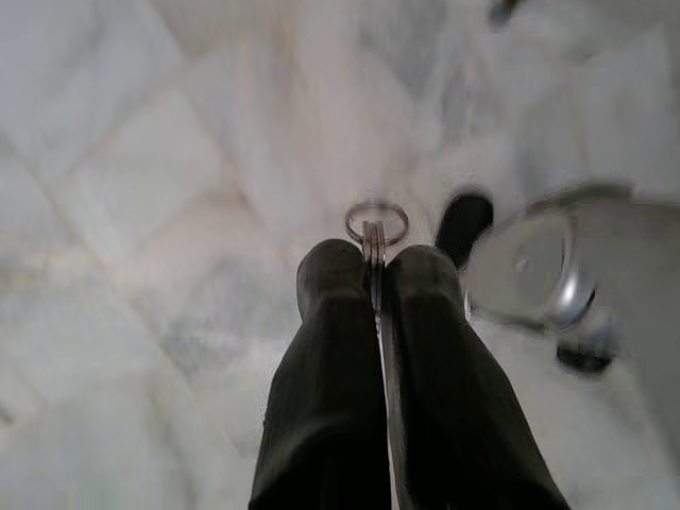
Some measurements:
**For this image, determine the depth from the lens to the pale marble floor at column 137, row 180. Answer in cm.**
about 66.3 cm

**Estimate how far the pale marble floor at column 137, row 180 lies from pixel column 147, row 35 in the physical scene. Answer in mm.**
about 209 mm

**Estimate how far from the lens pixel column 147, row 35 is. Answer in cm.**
about 62.2 cm

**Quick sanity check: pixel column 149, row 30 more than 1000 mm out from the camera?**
no

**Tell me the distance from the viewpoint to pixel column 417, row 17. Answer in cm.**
about 59.3 cm

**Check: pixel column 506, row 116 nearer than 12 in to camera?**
no

